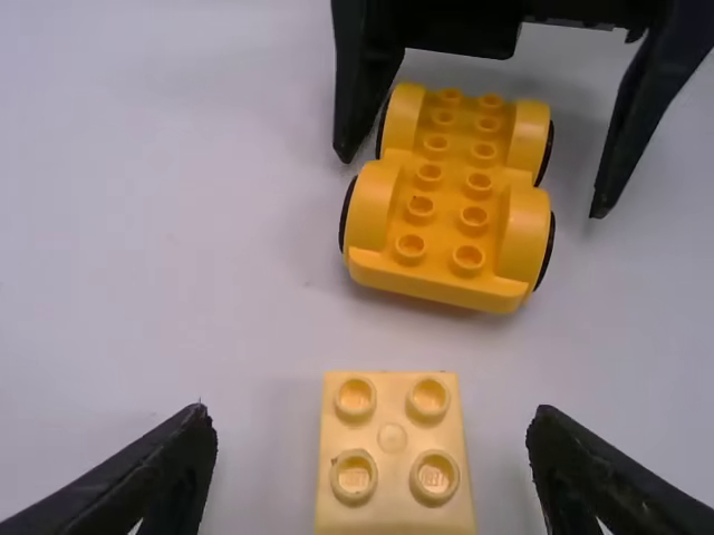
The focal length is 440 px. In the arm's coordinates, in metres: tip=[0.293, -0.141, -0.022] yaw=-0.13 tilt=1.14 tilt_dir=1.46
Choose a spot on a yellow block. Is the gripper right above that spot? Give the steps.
Yellow block: at (393, 476)
Going straight down, the gripper lands at: (368, 429)
Offset right in the image ~ 0.005 m
Offset up in the image ~ -0.009 m
Image right, in the arm's axes = (cos(yaw), sin(yaw)) = (cos(-0.13), sin(-0.13)) = (0.992, -0.130)
Image up, in the arm's axes = (-sin(yaw), cos(yaw)) = (0.130, 0.992)
Move = offset right * image right + offset up * image up = 0.005 * (0.992, -0.130) + (-0.009) * (0.130, 0.992) = (0.004, -0.010) m
Target = tip + move = (0.293, -0.141) + (0.004, -0.010) = (0.297, -0.151) m
Distance to move = sqrt(0.004**2 + (-0.010)**2) = 0.011 m
Lined up (within 0.02 m)? 0.011 < 0.02, so yes
